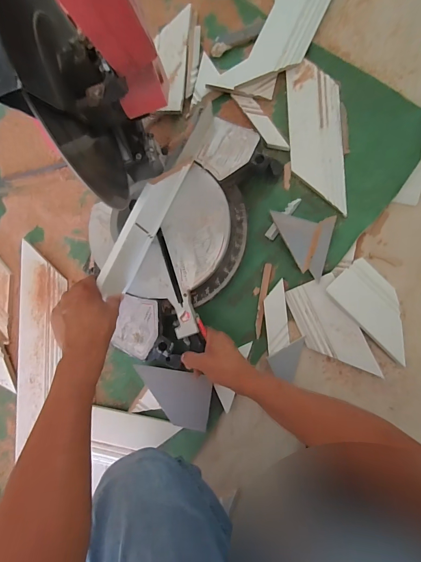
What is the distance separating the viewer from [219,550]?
0.351 meters

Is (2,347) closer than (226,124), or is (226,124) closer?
(226,124)

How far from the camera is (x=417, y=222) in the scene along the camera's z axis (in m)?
0.557

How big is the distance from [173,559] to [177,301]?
1.096ft

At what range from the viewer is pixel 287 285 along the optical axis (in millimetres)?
577

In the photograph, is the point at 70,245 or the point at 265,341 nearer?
the point at 265,341

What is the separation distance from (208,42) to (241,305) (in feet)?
1.860

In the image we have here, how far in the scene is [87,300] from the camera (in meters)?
0.406

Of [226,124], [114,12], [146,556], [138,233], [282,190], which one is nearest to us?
[114,12]

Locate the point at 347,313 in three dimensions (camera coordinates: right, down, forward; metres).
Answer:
(0.247, 0.059, 0.544)

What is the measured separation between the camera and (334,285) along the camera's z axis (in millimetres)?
548

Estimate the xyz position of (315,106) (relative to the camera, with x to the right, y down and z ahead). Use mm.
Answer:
(205, -342, 593)

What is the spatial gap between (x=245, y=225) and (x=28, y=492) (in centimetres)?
46.5

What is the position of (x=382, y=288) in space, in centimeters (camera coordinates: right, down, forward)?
(31.3, 1.4, 54.9)

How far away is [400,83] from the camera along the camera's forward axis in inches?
22.84

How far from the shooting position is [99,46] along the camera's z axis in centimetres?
21.4

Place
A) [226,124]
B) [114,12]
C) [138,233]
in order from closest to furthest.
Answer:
[114,12] → [138,233] → [226,124]

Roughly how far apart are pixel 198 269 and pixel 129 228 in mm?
139

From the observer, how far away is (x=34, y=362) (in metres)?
0.613

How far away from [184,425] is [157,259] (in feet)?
1.008

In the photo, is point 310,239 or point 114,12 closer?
point 114,12

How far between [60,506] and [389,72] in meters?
0.851

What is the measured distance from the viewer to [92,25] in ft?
0.642
